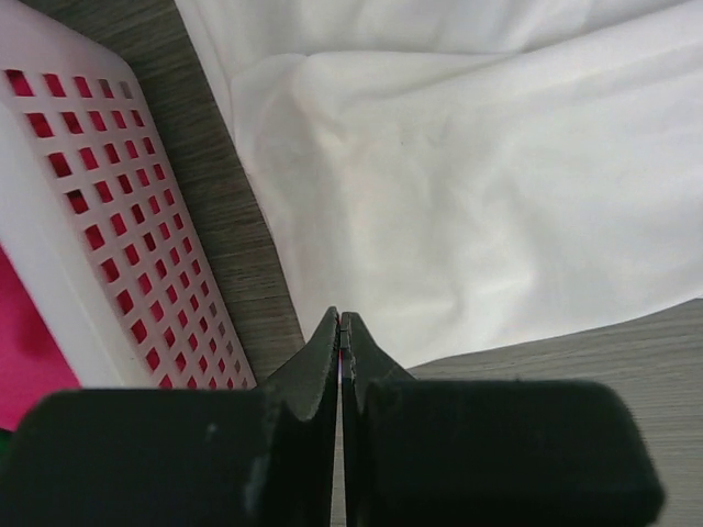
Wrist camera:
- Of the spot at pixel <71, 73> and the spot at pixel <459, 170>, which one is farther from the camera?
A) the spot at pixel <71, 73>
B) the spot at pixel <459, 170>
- B
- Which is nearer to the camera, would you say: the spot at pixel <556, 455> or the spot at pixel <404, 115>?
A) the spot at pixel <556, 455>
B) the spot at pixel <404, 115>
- A
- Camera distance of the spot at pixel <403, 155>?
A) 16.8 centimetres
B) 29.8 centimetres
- A
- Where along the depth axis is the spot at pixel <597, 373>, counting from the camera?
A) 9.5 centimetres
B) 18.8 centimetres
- B
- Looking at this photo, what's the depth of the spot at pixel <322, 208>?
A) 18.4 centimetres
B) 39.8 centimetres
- A
